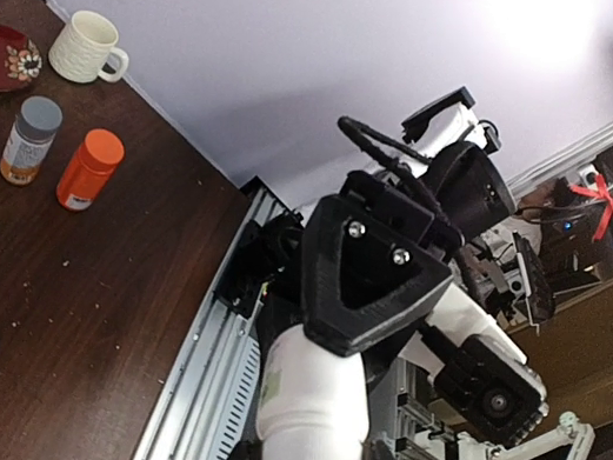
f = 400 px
* **nearer the camera, the orange bottle near (90, 170) or the spot at (377, 91):** orange bottle near (90, 170)
* **depth of the spot at (246, 310) (metres):** 0.602
* **the spot at (313, 33) → the orange bottle near (90, 170) length (metres):** 0.433
* **sensor-to-spot at (472, 170) distance (metres):** 0.231
